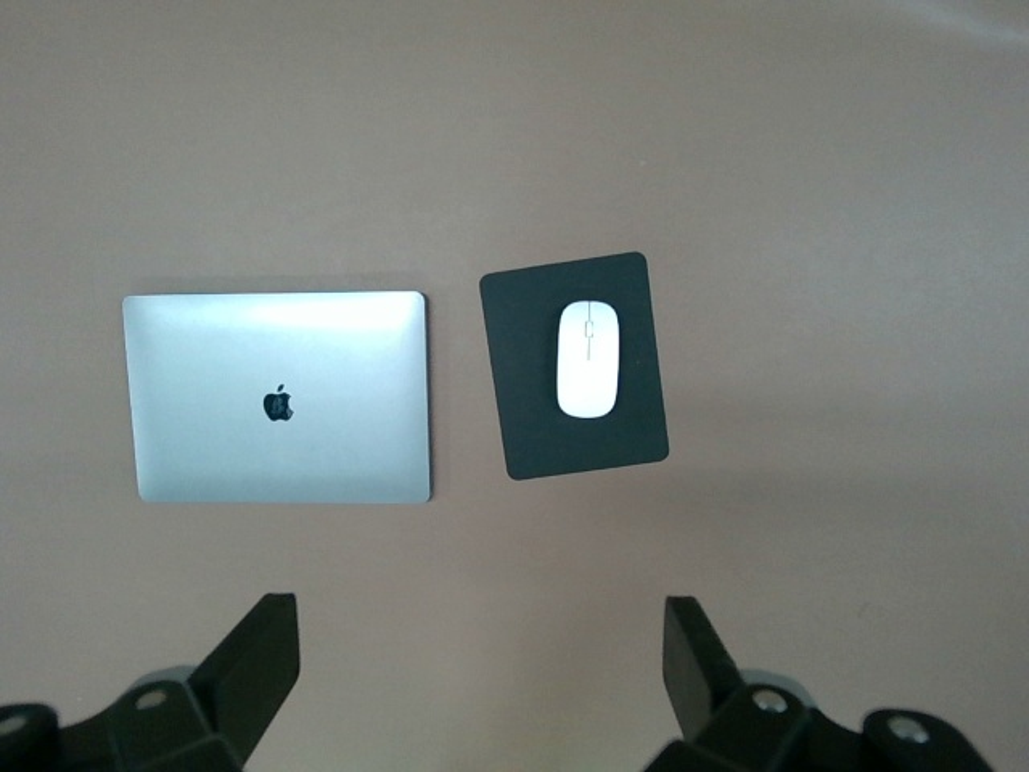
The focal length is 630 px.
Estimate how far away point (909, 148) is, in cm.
59.0
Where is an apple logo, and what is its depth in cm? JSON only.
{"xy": [277, 402], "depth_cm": 62.2}
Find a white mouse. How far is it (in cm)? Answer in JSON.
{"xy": [587, 333], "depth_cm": 58.7}
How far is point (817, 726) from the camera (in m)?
0.102
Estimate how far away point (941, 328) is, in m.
0.607
